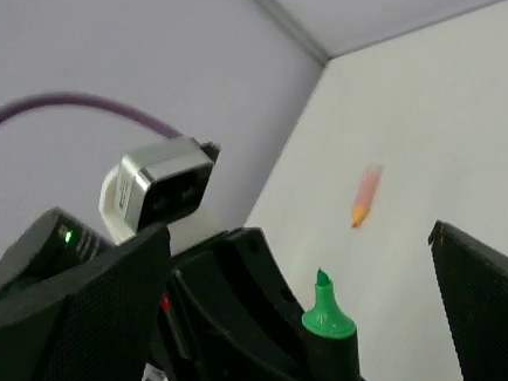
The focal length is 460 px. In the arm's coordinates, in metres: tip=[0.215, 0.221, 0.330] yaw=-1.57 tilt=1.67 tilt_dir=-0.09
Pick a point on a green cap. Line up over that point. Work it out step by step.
Green cap: at (325, 320)
Where the gripper would land: right of the picture
Offset right in the picture ≈ -0.040 m
Offset up in the picture ≈ 0.011 m
Picture right, in the arm's axes = (cos(yaw), sin(yaw)) = (cos(-1.57), sin(-1.57)) = (0.001, -1.000)
Picture up, in the arm's axes = (-sin(yaw), cos(yaw)) = (1.000, 0.001)
Move = offset right × picture right + offset up × picture up = -0.040 × (0.001, -1.000) + 0.011 × (1.000, 0.001) = (0.011, 0.040) m
Target = tip + move = (0.215, 0.221) + (0.011, 0.040) = (0.226, 0.261) m
Length of the move = √(0.011² + 0.040²) = 0.041 m
Lined up before the move (within 0.02 m)? 0.041 ≥ 0.02, so no
